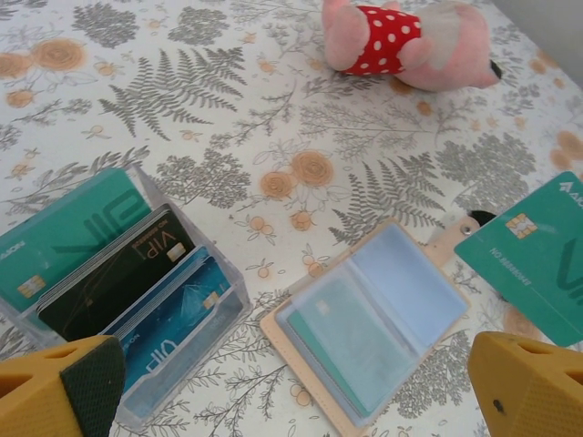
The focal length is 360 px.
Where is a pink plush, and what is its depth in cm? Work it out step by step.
Location: (435, 49)
Edge pixels: (325, 44), (489, 46)
Apparent size = √((489 - 325)² + (46 - 44)²) = 164 px
Real size ≈ 17.1 cm
Distance = focal length × real size / apparent size = 360 × 17.1 / 164 = 37.5 cm
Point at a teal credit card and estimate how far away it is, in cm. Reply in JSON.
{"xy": [526, 252], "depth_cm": 15.4}
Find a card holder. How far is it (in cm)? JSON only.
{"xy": [355, 330], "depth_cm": 26.9}
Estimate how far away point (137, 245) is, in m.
0.208
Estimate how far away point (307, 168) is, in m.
0.336
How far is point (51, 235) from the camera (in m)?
0.194
